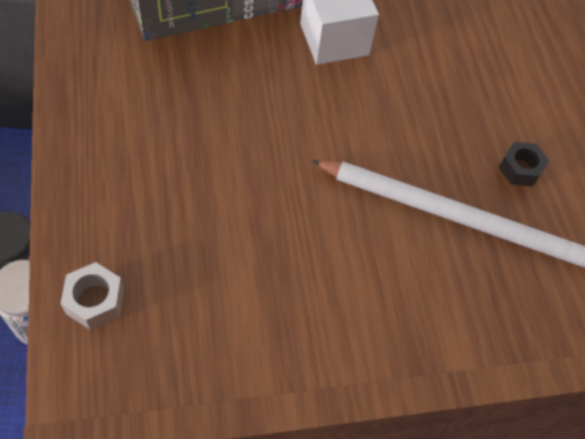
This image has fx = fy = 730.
Tell me how far into the scene the nut @ (85, 281) sits, measured from the camera. Give it in mm. 264
What is the true 3D distance from the nut @ (85, 281) to the pen @ (475, 218)? Give it in mm. 150
If I'm looking through this camera, how far away is the spot at (9, 201)? Give it in mm. 1013
Hey, which is nearer the camera, the spot at (1, 273) or the pen @ (475, 218)? pen @ (475, 218)
farther from camera: the spot at (14, 260) than the spot at (342, 114)? Yes.
How much distance separates the camera from the spot at (320, 235)? Give it in mm. 286
Estimate the distance that separates the spot at (320, 235) and the spot at (1, 273). Give it in mm. 658
In the actual world, the spot at (9, 201) is how far from the spot at (5, 424)? Give it in mm. 313
